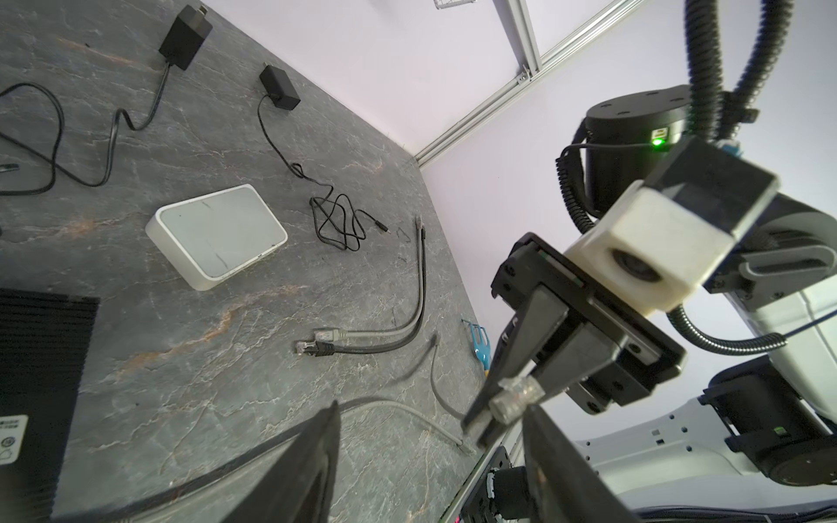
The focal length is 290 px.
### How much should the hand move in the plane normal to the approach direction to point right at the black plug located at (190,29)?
left: 24.2 cm and up: 14.9 cm

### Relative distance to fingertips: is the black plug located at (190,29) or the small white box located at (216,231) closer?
the small white box

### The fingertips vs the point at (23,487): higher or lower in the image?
higher

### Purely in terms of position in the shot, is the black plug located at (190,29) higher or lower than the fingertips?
higher

